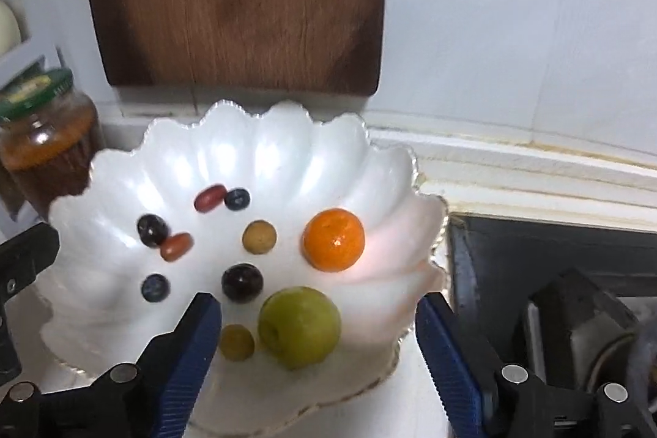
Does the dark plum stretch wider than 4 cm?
No
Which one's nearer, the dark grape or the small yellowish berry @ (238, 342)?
The small yellowish berry
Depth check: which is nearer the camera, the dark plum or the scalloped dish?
The dark plum
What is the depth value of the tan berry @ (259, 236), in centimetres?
28 cm
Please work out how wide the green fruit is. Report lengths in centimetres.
5 cm
